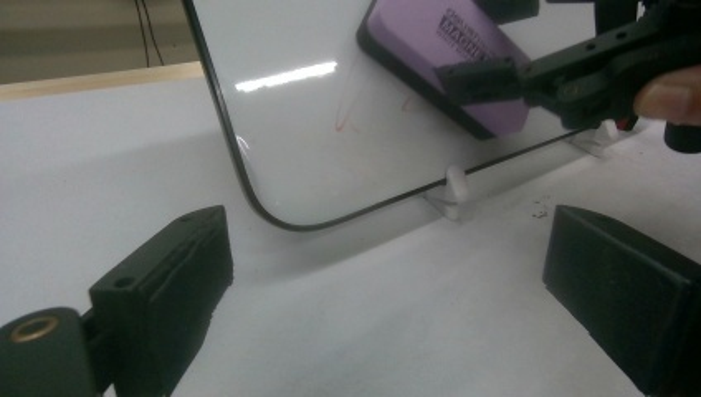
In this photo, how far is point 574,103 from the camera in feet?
0.451

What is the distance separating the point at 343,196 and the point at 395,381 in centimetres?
9.1

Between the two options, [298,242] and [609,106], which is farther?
[298,242]

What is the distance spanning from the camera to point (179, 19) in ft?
4.089

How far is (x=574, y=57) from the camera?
14.5 cm

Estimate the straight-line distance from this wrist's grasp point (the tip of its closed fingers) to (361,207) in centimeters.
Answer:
8.2

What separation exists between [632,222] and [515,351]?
5.84 inches

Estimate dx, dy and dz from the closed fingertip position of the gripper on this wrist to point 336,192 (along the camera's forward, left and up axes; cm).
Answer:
(7.6, 1.7, 1.1)

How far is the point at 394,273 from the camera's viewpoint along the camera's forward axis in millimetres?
199

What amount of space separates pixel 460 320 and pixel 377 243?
0.204 ft

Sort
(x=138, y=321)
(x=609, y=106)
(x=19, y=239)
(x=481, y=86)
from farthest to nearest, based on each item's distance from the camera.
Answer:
(x=19, y=239), (x=481, y=86), (x=609, y=106), (x=138, y=321)

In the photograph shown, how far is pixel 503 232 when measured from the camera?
229 mm

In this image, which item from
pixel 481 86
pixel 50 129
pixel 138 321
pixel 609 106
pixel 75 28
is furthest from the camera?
pixel 75 28

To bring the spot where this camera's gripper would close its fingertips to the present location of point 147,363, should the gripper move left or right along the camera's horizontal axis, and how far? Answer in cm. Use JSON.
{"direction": "left", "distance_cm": 4.5}

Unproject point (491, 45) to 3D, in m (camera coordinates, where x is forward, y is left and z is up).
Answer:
(0.206, -0.081, 0.089)

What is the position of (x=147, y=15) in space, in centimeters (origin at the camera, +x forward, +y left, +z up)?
(119.1, 67.9, 61.3)

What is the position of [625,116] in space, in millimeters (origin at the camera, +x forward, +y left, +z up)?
(142, -110, 33)

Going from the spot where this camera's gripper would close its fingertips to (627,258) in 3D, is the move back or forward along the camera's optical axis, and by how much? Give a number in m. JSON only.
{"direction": "back", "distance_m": 0.046}

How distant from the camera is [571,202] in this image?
256 mm

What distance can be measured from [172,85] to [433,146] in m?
0.265

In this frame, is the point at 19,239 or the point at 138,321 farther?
the point at 19,239

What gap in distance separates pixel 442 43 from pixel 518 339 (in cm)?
15.6

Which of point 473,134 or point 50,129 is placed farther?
point 50,129

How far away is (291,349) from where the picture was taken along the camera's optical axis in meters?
0.163

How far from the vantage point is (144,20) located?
1191mm

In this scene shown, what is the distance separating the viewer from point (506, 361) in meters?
0.166

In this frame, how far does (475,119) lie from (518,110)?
28 millimetres
